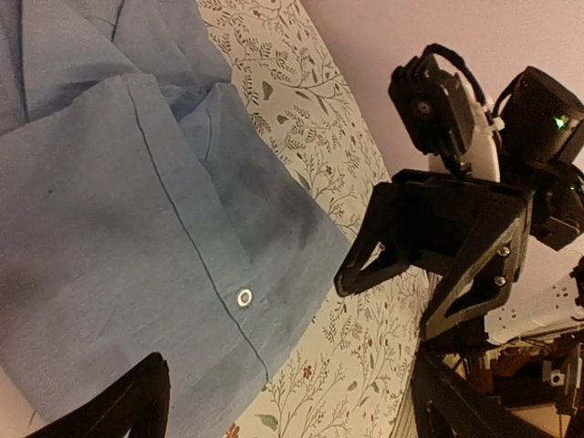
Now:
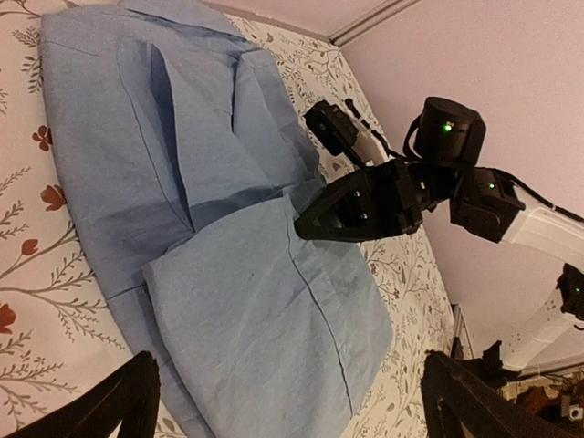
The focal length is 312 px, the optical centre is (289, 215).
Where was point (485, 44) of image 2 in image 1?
out of view
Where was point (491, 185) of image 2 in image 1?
moved
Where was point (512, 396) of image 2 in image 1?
[493, 356]
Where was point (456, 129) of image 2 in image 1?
moved
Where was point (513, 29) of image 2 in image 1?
out of view
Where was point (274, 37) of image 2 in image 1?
out of view
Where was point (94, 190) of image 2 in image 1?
out of view
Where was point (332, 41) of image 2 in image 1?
out of view
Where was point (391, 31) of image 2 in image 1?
out of view
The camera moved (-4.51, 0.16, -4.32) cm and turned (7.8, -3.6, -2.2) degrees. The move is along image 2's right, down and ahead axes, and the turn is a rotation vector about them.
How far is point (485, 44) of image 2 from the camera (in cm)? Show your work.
Match in image 1: out of view, so can't triangulate
Depth by eye ≈ 49.2 cm
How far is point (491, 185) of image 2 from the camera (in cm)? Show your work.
Match in image 1: it moved, so can't triangulate
Depth by eye ≈ 29.7 cm
